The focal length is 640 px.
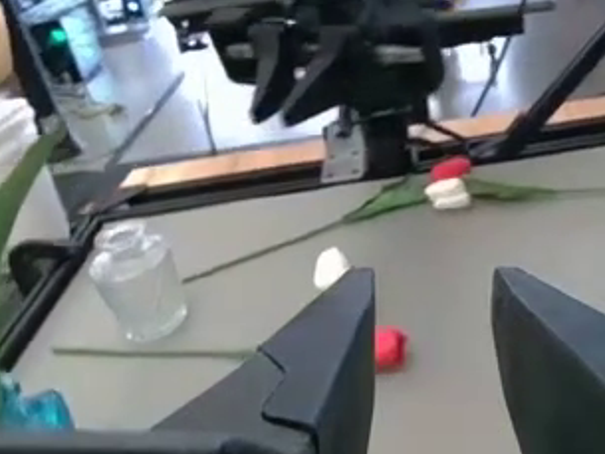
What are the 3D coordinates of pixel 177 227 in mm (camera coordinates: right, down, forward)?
(-142, -1, 768)

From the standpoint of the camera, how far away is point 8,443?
0.121 feet

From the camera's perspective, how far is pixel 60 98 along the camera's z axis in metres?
4.43

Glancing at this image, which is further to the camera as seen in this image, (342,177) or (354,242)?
(342,177)

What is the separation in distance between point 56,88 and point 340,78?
4.58 m

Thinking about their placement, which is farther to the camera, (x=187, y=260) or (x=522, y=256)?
(x=187, y=260)

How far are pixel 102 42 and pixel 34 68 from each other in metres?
2.15

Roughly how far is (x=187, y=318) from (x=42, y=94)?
3.16m

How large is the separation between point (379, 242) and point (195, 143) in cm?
273.5

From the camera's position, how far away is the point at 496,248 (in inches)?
23.37

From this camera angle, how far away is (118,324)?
2.089ft

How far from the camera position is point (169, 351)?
58.2 cm

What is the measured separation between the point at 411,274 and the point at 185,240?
0.895 feet

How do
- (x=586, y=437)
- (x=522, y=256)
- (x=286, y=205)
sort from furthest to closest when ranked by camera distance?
(x=286, y=205)
(x=522, y=256)
(x=586, y=437)

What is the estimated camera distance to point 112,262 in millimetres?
581

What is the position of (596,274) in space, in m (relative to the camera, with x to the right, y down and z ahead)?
(0.253, 0.041, 0.530)

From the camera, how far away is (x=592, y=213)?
60.4 centimetres

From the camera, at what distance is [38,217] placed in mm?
2431

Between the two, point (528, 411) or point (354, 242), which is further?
point (354, 242)

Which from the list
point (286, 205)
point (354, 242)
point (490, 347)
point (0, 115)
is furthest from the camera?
point (0, 115)

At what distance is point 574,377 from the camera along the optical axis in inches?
2.79

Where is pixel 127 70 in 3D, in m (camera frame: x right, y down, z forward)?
(-1.225, -1.120, 4.686)

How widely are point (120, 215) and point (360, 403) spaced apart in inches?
30.36
